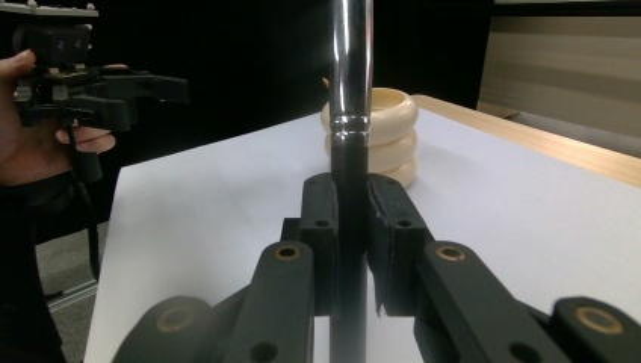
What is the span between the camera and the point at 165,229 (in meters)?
0.364

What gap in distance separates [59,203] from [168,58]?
1.821 ft

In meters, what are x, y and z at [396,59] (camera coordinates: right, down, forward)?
(0.251, -0.397, 1.060)

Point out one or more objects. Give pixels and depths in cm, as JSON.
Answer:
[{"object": "cream ribbed holder", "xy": [378, 136], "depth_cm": 31.1}]

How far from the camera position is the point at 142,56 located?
0.786 metres

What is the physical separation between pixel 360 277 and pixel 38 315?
1.703ft

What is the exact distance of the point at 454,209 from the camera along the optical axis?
0.323 meters

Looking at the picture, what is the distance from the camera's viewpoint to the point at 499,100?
1.515m

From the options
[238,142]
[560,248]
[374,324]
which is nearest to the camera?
[374,324]

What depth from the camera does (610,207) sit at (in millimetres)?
293

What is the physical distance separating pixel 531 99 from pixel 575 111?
0.171m

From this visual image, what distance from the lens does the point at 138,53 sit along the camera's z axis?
2.563 feet

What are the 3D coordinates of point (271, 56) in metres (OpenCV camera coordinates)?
(-0.126, -0.329, 0.858)

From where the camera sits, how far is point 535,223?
11.44 inches

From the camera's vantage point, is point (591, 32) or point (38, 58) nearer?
point (38, 58)

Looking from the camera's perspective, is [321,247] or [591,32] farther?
[591,32]

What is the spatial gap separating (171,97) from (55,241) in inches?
71.30

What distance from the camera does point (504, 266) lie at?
0.254 m
